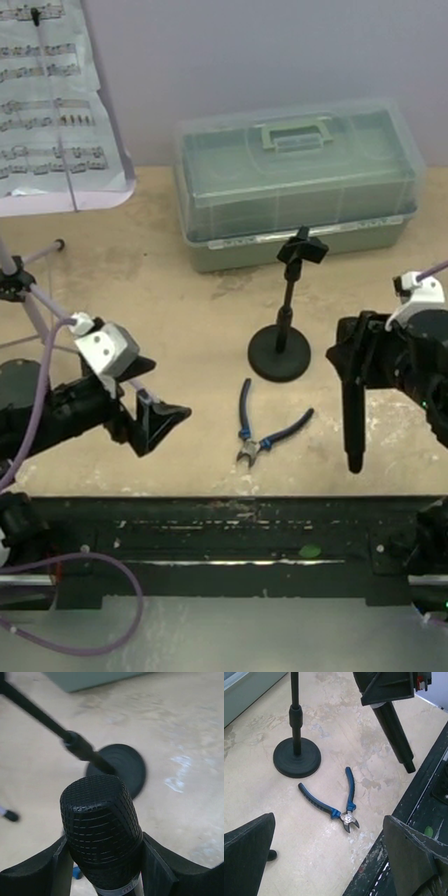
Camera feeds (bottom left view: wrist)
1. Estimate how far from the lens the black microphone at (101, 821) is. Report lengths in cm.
9.7
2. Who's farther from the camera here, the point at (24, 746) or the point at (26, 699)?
point at (24, 746)
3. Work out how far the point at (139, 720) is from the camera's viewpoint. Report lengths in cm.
36.2
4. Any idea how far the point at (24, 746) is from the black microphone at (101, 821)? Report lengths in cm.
41.0
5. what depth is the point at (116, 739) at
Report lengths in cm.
37.0
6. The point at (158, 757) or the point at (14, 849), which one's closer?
point at (158, 757)
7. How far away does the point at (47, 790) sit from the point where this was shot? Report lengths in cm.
39.8
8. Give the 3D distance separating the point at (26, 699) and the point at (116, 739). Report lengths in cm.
22.6
